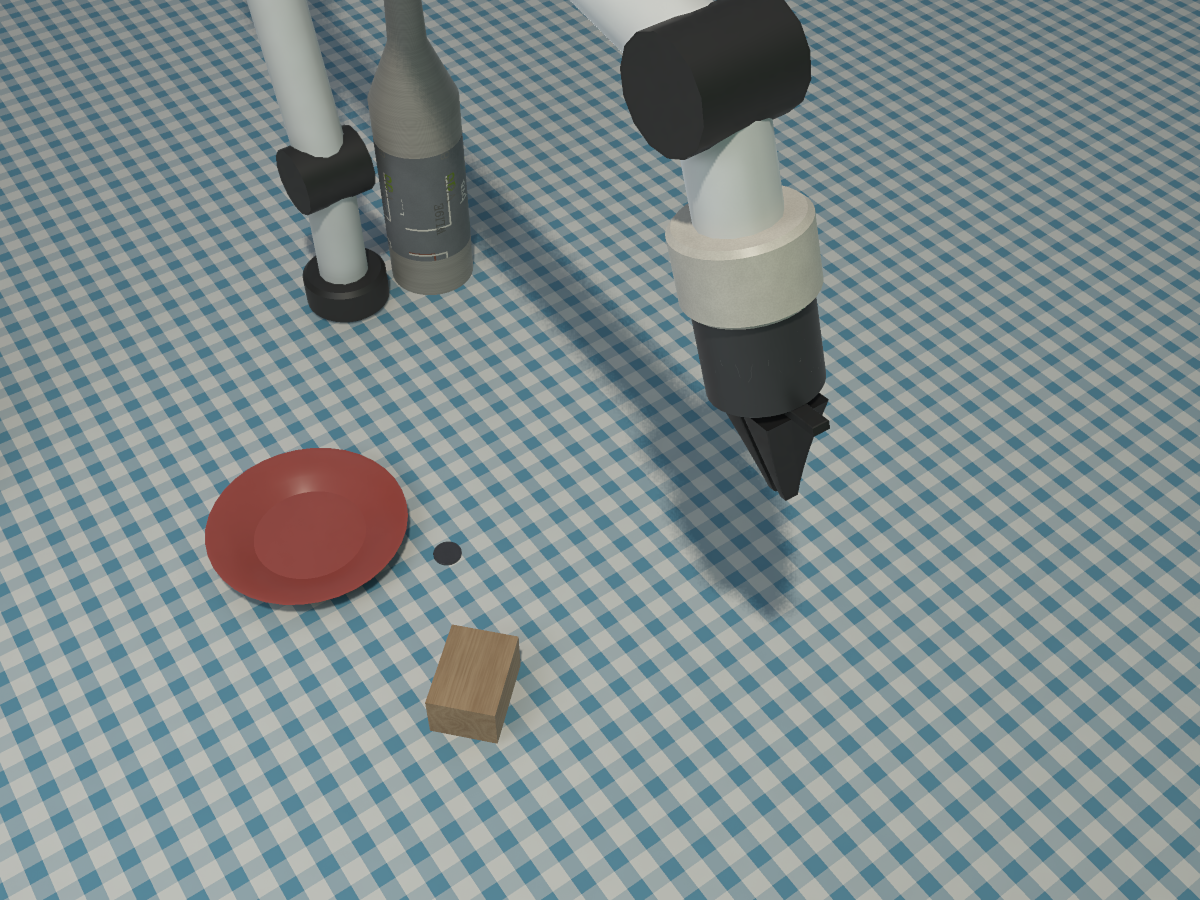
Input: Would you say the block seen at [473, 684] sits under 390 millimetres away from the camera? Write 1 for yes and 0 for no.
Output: 0
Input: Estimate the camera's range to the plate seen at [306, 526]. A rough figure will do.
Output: ~979 millimetres
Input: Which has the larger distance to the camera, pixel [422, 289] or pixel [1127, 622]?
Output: Pixel [422, 289]
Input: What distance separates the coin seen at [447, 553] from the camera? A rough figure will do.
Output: ~966 millimetres
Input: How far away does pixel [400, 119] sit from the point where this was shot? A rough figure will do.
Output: ~1027 millimetres
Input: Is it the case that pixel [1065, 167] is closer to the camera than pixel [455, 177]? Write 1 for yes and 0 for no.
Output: 0
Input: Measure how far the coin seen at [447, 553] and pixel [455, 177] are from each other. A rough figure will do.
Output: ~337 millimetres
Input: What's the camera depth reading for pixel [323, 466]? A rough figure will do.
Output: ~1008 millimetres
